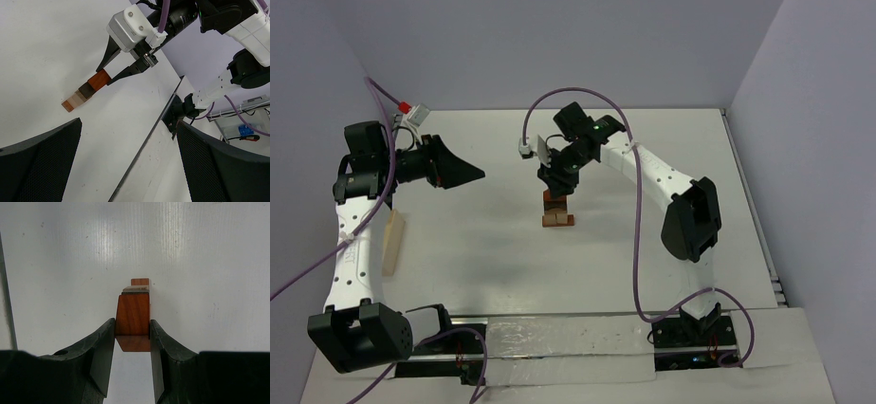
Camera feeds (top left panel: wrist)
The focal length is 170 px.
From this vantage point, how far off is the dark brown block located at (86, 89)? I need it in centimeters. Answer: Approx. 36.1 cm
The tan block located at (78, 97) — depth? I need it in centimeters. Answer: Approx. 38.8 cm
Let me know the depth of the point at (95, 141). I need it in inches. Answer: Approx. 18.1 in
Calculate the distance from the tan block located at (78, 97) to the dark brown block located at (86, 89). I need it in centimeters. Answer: Approx. 4.2 cm
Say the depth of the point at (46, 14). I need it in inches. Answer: Approx. 18.6 in
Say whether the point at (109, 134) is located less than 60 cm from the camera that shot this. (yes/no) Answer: Yes
